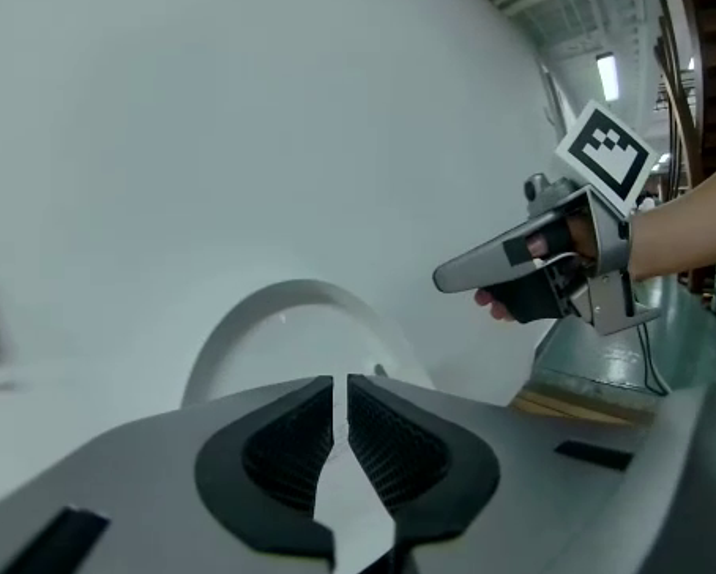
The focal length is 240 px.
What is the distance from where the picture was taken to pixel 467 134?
60.8cm

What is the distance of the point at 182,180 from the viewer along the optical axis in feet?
0.87

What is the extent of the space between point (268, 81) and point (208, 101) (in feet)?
0.37

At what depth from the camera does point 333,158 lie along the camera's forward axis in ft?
1.27

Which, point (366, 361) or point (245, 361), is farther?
point (366, 361)

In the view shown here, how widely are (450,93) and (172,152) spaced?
2.406 ft

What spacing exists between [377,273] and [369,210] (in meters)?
0.12

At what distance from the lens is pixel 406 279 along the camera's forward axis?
51.7cm

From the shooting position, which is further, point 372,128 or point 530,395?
point 530,395

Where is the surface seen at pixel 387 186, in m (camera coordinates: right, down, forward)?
(0.062, -0.205, 0.461)

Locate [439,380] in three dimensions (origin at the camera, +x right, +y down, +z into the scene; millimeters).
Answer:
(223, 261, 636)

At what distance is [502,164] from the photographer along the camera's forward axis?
74.2 cm

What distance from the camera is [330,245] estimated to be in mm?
409

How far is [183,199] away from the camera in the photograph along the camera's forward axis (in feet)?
0.89

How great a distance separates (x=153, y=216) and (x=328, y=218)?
27.5 centimetres

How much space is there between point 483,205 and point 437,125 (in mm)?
288

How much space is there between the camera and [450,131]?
0.56 meters

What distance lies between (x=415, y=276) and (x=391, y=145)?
0.963ft

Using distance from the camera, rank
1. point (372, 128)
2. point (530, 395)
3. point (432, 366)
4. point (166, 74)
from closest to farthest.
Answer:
1. point (166, 74)
2. point (372, 128)
3. point (432, 366)
4. point (530, 395)

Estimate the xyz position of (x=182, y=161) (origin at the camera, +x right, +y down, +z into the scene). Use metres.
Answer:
(-0.250, -0.174, 0.259)

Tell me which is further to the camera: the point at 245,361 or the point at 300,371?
the point at 300,371

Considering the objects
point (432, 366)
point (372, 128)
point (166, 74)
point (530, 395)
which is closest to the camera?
point (166, 74)

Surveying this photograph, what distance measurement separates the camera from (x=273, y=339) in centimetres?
30.3
